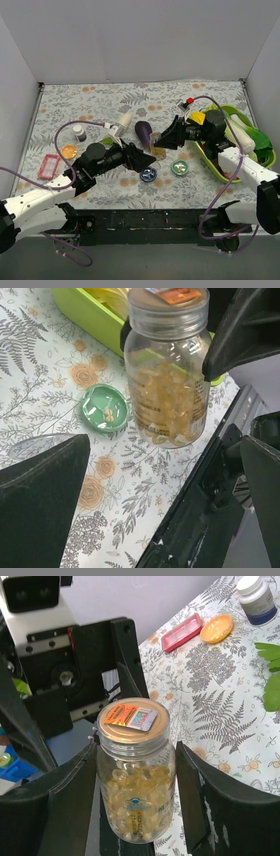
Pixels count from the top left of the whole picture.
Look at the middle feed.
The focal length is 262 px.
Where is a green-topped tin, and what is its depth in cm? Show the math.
Location: (105, 407)
Endpoints: (84, 396), (126, 421)
Span in pixels = √((126 − 84)² + (421 − 396)²) = 49 px
Physical span ≈ 7.0 cm
Depth = focal length × physical span / span in pixels = 262 × 7.0 / 49 = 37.4 cm
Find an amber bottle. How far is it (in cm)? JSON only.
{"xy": [167, 382], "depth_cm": 13.2}
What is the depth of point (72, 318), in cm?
41.3
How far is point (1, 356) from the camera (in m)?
0.327
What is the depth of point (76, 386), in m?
0.380
